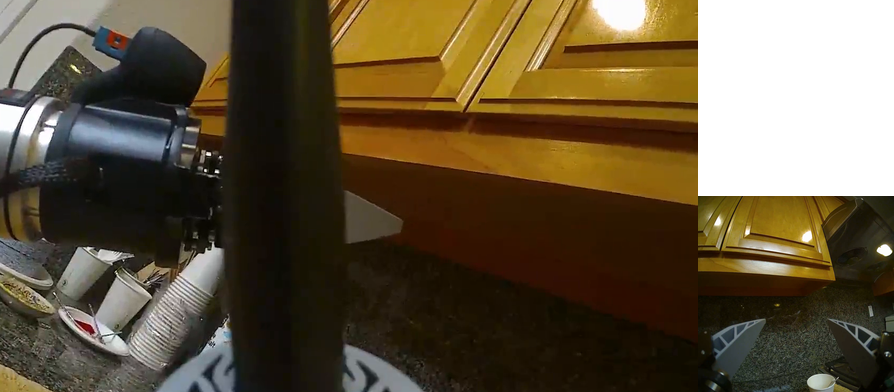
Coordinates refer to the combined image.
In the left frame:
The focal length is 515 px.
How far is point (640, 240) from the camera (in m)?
0.411
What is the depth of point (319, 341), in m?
0.086
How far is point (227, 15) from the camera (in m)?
1.297
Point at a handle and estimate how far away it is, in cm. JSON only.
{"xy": [279, 44], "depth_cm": 8.1}
